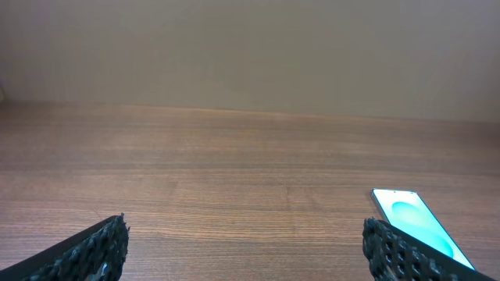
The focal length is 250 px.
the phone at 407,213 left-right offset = Right: 215 mm.
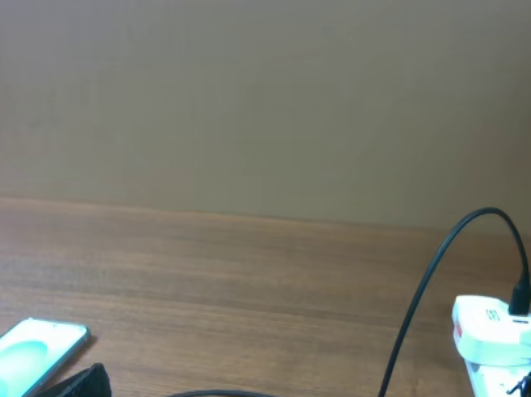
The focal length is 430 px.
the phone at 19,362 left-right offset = Left: 241 mm.
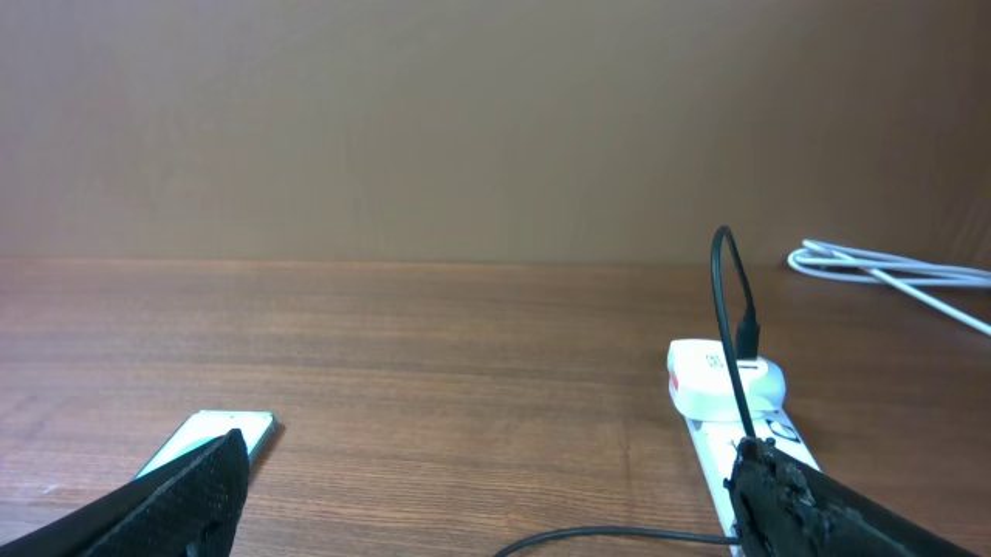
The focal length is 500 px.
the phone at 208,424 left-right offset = Left: 211 mm.
